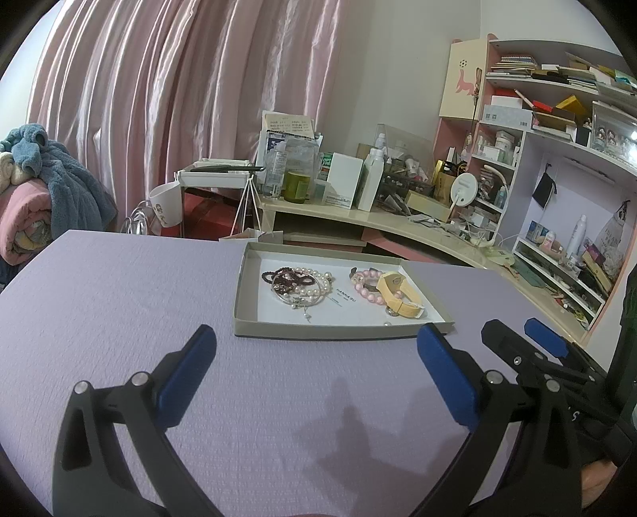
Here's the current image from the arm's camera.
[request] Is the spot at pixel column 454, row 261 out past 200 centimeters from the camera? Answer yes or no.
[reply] No
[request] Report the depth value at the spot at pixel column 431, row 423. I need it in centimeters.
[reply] Approximately 18.6 centimeters.
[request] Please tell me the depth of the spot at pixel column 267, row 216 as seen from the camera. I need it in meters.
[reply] It's roughly 0.716 meters from the lens.
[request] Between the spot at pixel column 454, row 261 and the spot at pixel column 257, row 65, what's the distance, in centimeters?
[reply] roughly 113.6 centimeters
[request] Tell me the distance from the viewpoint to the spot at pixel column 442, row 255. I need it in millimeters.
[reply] The camera is 816 millimeters from the spot at pixel column 442, row 255.
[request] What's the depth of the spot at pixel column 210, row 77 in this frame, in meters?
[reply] About 0.735 meters from the camera.
